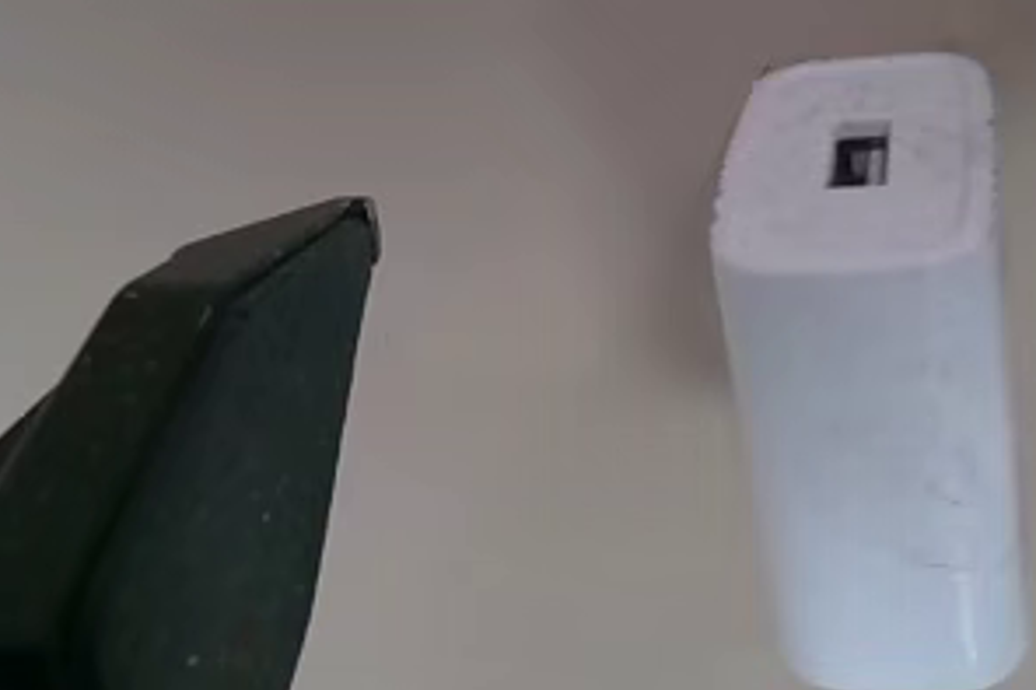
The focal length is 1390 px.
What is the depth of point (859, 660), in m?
0.118
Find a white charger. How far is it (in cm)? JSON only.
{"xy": [855, 215], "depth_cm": 10.2}
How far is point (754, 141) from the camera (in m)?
0.113
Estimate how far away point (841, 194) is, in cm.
10.5
